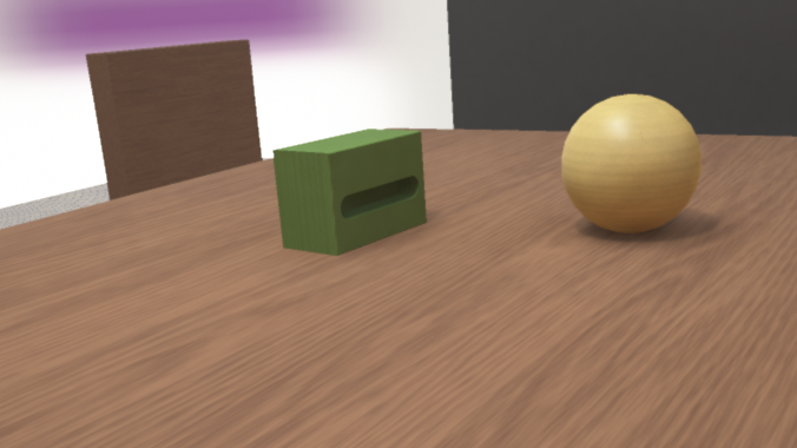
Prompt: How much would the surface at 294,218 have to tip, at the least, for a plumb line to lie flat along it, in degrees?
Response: Approximately 0°.

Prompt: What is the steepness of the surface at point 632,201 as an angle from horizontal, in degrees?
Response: Approximately 70°.

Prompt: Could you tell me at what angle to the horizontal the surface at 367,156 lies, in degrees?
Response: Approximately 90°.

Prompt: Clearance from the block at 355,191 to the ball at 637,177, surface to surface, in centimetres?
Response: Approximately 8 cm.

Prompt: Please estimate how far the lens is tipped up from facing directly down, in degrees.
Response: Approximately 77°.

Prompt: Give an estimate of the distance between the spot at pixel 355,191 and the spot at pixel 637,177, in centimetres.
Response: Approximately 13 cm.

